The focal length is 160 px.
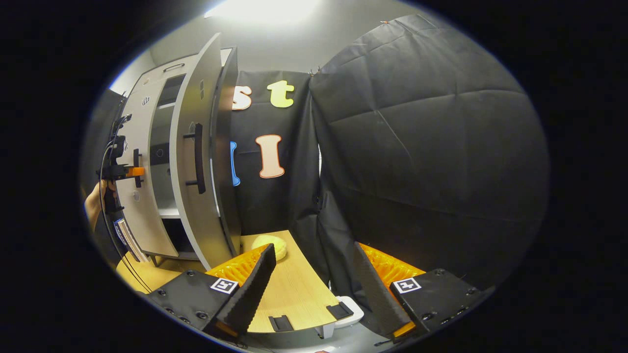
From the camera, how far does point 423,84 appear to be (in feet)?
0.754

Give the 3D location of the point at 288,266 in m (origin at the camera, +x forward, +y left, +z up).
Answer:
(0.474, 0.093, -0.349)

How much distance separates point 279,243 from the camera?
0.518 metres

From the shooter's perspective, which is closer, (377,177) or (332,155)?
(377,177)

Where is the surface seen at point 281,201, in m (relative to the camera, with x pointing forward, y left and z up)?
(0.780, 0.168, -0.125)

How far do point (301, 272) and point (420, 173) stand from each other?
49.0cm

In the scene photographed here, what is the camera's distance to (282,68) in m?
0.739

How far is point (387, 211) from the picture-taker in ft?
1.422

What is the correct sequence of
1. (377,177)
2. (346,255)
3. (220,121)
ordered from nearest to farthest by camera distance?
(220,121) → (377,177) → (346,255)

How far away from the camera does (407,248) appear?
0.371 m

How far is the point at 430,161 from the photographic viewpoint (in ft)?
0.931

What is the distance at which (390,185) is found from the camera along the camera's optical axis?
1.332 ft

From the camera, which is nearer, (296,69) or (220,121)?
(220,121)

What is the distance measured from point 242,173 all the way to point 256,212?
22.6 cm

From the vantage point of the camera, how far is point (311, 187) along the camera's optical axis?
0.800 metres

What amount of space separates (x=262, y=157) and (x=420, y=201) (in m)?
0.683

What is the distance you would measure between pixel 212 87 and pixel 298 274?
2.179 ft

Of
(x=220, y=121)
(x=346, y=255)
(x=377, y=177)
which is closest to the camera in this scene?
(x=220, y=121)

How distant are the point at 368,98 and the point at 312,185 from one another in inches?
21.09

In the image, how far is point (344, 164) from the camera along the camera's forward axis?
0.599 metres

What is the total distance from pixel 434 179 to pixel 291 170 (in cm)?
64.8

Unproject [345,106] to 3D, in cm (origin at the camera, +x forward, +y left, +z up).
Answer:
(50.9, -11.2, 30.5)

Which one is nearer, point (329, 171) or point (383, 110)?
point (383, 110)
